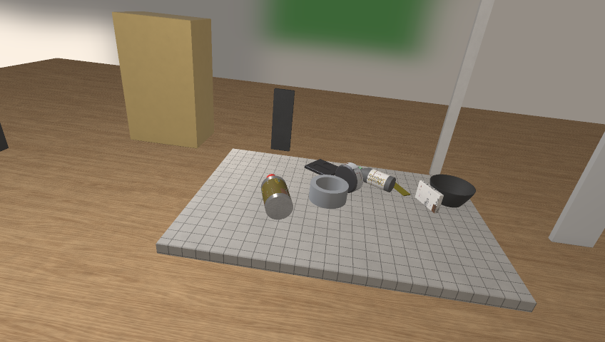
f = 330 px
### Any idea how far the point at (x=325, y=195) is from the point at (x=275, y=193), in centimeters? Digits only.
14

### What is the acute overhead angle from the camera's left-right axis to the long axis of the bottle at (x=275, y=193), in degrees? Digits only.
78

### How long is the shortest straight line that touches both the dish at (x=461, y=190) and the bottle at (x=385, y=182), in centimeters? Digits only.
10

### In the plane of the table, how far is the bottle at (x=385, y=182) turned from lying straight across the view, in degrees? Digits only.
39

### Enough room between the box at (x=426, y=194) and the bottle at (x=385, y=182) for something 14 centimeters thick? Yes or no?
No.

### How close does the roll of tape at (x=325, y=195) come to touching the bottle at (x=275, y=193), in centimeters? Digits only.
7

